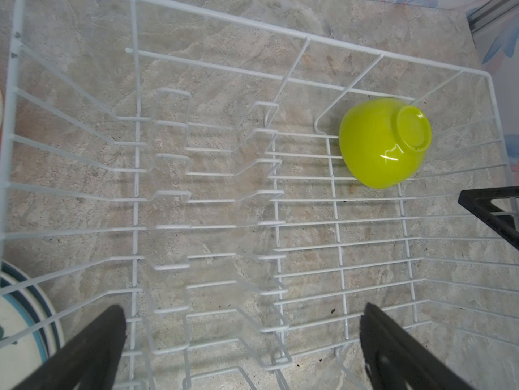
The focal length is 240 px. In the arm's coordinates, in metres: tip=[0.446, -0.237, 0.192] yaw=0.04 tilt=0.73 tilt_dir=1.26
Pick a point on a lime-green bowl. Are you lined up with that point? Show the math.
Lime-green bowl: pixel (379, 144)
Going straight down, the gripper lands at: (192, 265)
Error right in the picture ≈ 0.190 m
Error up in the picture ≈ 0.120 m
Picture right, in the arm's axes = (cos(yaw), sin(yaw)) = (cos(0.04), sin(0.04)) = (0.999, 0.040)
Picture up, in the arm's axes = (-sin(yaw), cos(yaw)) = (-0.040, 0.999)
Move = error right × picture right + error up × picture up = 0.190 × (0.999, 0.040) + 0.120 × (-0.040, 0.999) = (0.185, 0.127) m
New position = tip + move = (0.446, -0.237) + (0.185, 0.127) = (0.631, -0.110) m
Length of the move = √(0.185² + 0.127²) = 0.224 m
Lined up (within 0.02 m)? 0.224 ≥ 0.02, so no
